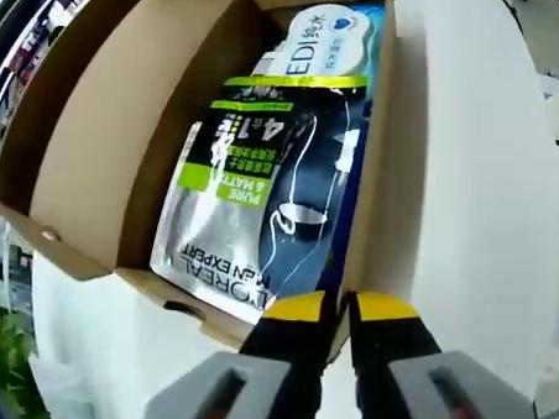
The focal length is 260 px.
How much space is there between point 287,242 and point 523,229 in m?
0.176

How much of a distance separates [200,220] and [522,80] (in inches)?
12.34

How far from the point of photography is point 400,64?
0.206 metres

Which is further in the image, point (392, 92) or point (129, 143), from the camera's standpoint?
point (392, 92)

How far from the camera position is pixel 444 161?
6.74 inches

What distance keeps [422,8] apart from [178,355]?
487 mm

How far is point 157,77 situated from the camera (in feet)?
0.562

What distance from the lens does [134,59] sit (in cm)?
15.9

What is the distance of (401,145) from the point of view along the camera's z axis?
18.9 cm

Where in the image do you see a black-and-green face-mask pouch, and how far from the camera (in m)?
(272,194), 0.148 m

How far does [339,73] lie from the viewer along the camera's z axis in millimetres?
154

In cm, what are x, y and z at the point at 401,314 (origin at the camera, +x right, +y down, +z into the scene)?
(4.4, 4.1, 8.6)

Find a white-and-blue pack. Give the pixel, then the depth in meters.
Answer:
(334, 33), 0.165 meters

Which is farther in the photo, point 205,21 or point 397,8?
point 397,8

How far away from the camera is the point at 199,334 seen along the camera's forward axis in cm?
22.4

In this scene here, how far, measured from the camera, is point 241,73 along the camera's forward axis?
232 mm

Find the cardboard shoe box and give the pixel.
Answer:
[371, 163]

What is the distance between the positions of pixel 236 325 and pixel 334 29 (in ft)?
0.709

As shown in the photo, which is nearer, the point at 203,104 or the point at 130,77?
the point at 130,77

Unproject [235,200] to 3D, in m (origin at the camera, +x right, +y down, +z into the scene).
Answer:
(-0.027, -0.005, 0.156)
